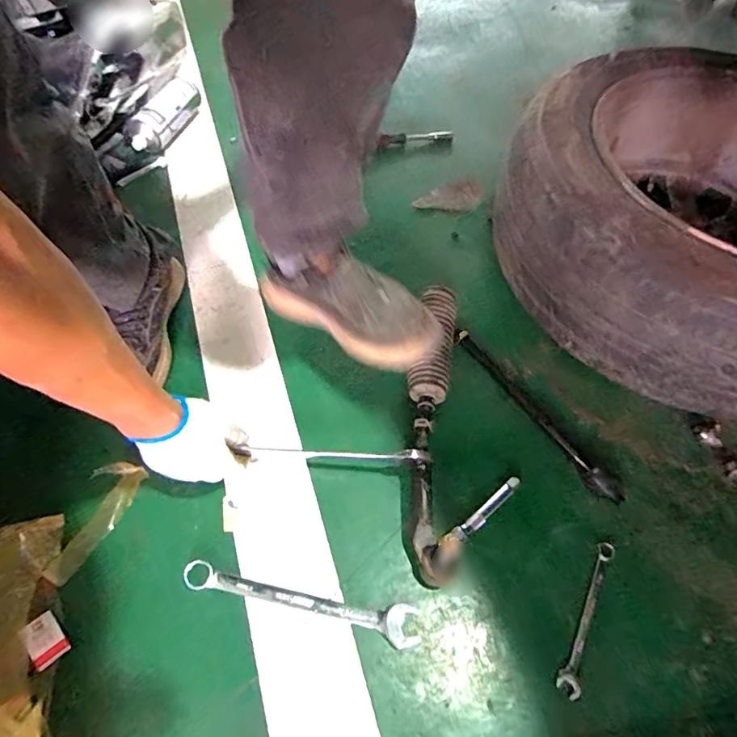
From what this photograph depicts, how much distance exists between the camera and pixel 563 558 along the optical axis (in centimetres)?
54.7

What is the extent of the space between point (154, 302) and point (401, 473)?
1.301 feet

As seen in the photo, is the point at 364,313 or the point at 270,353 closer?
the point at 364,313

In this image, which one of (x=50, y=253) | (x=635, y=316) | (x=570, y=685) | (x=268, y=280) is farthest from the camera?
(x=268, y=280)

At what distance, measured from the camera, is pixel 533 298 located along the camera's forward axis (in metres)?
0.680

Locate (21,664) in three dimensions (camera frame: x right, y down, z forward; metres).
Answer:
(-0.330, 0.282, 0.456)

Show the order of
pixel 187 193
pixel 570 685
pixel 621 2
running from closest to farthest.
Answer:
pixel 570 685 → pixel 187 193 → pixel 621 2

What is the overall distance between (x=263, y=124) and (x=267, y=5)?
89mm

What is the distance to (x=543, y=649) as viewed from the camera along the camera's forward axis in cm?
49.8

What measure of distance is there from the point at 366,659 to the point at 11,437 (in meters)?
0.454

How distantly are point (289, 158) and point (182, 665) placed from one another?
19.69 inches

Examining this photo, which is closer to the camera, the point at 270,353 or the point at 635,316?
the point at 635,316

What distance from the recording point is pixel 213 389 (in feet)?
2.109

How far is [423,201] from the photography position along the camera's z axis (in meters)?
0.871

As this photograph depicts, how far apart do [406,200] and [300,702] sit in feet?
2.470

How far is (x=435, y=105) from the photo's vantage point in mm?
1125

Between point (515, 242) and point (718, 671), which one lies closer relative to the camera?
point (718, 671)

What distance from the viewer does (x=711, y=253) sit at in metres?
0.526

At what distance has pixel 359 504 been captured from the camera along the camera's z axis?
0.580 metres

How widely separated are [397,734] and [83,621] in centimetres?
33.2

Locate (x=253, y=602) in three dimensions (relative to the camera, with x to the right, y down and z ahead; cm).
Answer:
(-12.2, 24.8, 51.0)

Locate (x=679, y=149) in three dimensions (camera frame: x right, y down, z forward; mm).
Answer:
(554, -392, 857)

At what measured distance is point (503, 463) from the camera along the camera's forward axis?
607 millimetres
